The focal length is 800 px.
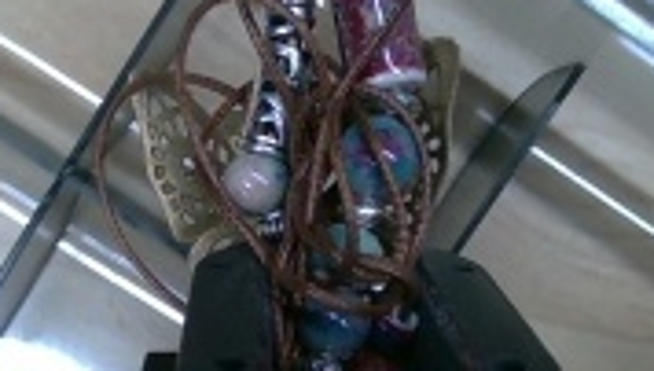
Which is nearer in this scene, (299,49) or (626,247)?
(299,49)

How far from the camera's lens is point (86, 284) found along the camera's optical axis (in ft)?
0.492

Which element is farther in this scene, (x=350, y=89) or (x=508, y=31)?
(x=508, y=31)

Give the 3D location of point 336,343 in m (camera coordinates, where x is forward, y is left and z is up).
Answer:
(0.092, -0.001, -0.019)

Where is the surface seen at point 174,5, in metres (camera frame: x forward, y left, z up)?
(0.149, 0.028, 0.032)

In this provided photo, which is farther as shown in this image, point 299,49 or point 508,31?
point 508,31

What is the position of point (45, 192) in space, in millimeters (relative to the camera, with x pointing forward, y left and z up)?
(148, 53, -1)

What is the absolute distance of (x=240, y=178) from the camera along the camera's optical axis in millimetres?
97

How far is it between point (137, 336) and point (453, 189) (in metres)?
0.067

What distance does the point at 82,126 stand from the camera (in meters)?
0.149

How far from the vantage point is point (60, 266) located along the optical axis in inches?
5.88

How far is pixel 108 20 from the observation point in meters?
0.149

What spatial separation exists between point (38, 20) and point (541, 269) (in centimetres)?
10.6

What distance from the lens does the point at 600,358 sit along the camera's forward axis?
0.160 meters

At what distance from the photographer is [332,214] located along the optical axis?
9.9 cm

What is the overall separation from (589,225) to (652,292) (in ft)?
0.061

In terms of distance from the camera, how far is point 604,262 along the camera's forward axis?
0.522 ft

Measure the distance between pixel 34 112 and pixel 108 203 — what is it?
2.2 centimetres

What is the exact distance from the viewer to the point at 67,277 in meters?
0.150
